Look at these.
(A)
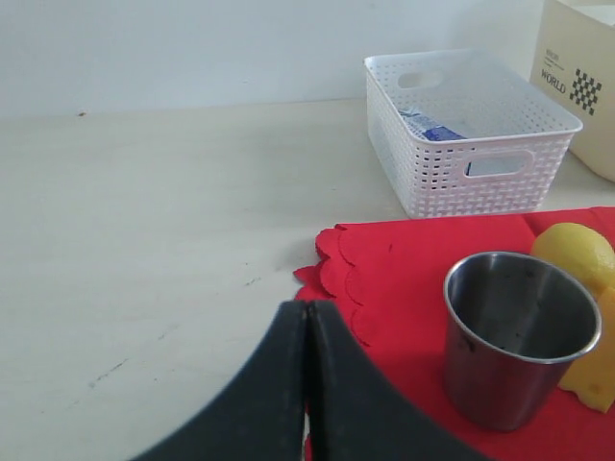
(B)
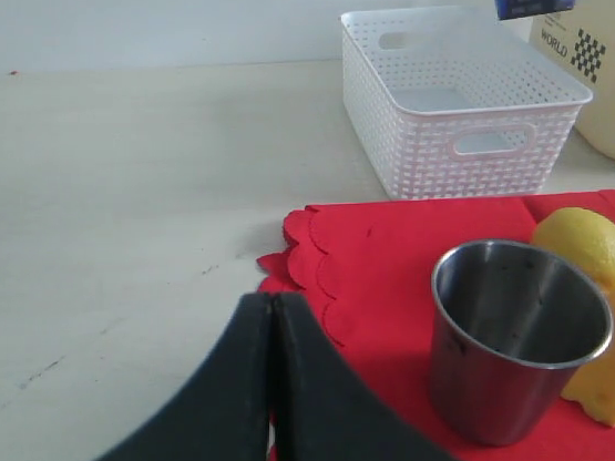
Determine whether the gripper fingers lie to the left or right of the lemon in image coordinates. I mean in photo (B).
Left
